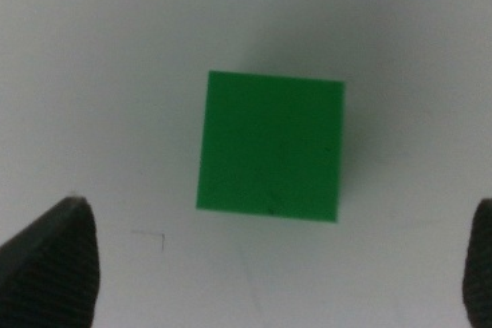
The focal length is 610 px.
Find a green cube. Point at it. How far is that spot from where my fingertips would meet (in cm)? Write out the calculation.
Where the fingertips would meet: at (282, 247), depth ≈ 11.9 cm
Green cube: at (270, 143), depth ≈ 21.3 cm
Ahead = object depth − fingertip depth = 21.3 − 11.9 = 9.4 cm
Right of the fingertips ≈ 0.1 cm
Down from the fingertips ≈ -1.1 cm
Total distance = √(ahead² + right² + down²) = √(9.4² + 0.1² + (-1.1)²) = 9.5 cm
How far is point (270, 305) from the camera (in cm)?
24.8
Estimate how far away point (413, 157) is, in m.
0.253
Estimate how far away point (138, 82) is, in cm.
26.2
